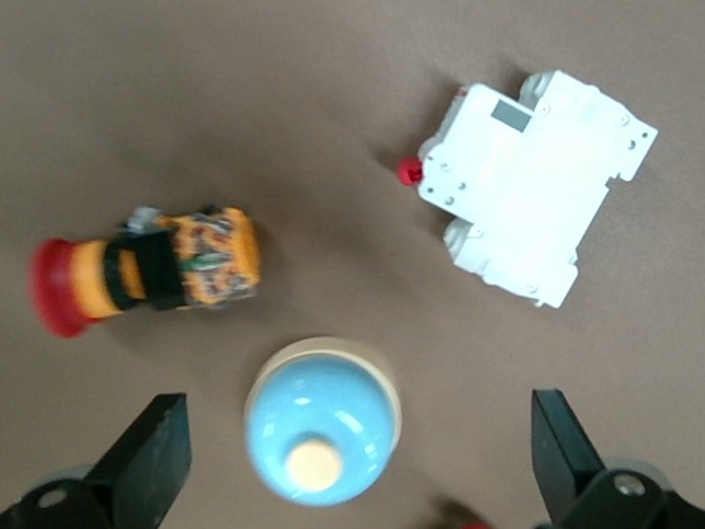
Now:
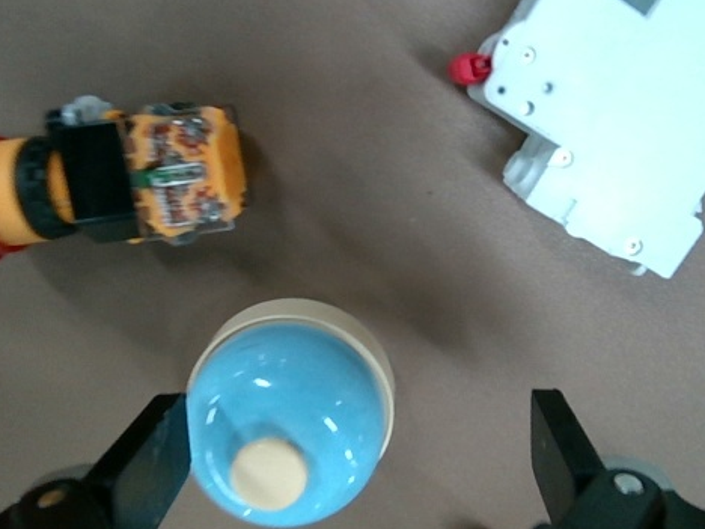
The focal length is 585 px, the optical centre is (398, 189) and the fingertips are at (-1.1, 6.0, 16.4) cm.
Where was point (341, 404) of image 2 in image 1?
[361, 412]
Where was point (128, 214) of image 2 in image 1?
[178, 290]
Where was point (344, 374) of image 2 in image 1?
[362, 390]
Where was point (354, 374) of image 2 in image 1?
[369, 389]
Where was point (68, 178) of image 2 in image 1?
[138, 269]
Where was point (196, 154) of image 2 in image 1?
[224, 245]
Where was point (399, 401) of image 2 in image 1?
[404, 407]
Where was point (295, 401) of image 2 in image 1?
[328, 412]
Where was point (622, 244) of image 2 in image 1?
[524, 287]
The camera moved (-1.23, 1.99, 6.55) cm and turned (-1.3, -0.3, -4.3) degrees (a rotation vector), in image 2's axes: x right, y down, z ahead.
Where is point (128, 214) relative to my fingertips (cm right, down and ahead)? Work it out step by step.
Same point in image 1: (178, 290)
Lens distortion: small
With the camera's turn undone = (178, 290) rotated by (1.3, 0.3, 4.3) degrees = (176, 260)
Disparity in x = 176 − 128 = 48 px
Pixels from centre = 176 − 398 = -222 px
Depth = (focal length × move right − pixels from centre × move ahead) ÷ disparity = (585 × (-1.23) − (-222) × 6.55) ÷ 48 = (-719.55 − (-1454.1)) ÷ 48 = 734.55 ÷ 48 = 15.3 cm
Right of the camera = (x − centre x) × depth ÷ focal length = (128 − 398) × 15.3 ÷ 585 = -7.1 cm
Down from the camera = (y − centre y) × depth ÷ focal length = (214 − 189) × 15.3 ÷ 585 = 0.7 cm
From the fingertips = (right, down, depth) − fingertips = (-7.1, 0.7, 15.3) − (-1.1, 6.0, 16.4) = (-6.0, -5.3, -1.1) cm
Would the fingertips close on that exact spot? no
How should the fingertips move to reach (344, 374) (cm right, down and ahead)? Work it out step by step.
Same point in image 1: (362, 390)
Lens distortion: small
With the camera's turn undone = (362, 390) rotated by (1.3, 0.3, 4.3) degrees = (351, 372)
Disparity in x = 351 − 344 = 7 px, too small to triangulate
Estimated depth ≈ 15.9 cm
Right of the camera = (x − centre x) × depth ÷ focal length = (344 − 398) × 15.9 ÷ 585 = -1.5 cm
Down from the camera = (y − centre y) × depth ÷ focal length = (374 − 189) × 15.9 ÷ 585 = 5.0 cm
From the fingertips = (right, down, depth) − fingertips = (-1.5, 5.0, 15.9) − (-1.1, 6.0, 16.4) = (-0.4, -1.0, -0.5) cm
Would the fingertips close on that exact spot? yes
